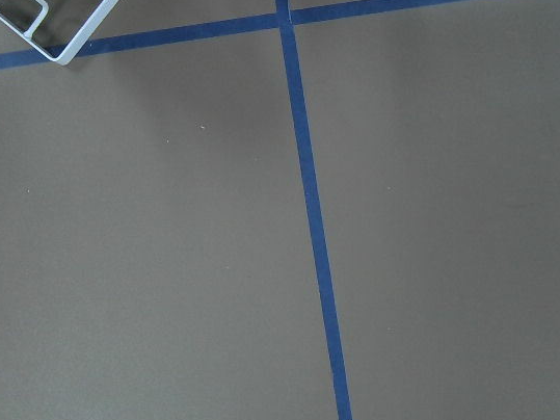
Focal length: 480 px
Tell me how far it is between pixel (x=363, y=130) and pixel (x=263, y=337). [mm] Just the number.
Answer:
163
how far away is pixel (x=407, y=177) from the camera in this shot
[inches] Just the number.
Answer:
13.4
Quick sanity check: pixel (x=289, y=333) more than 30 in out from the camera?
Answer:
no
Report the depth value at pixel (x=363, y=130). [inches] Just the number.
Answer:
13.2
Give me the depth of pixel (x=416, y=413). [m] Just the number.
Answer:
0.358
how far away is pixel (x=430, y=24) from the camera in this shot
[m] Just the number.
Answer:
0.329
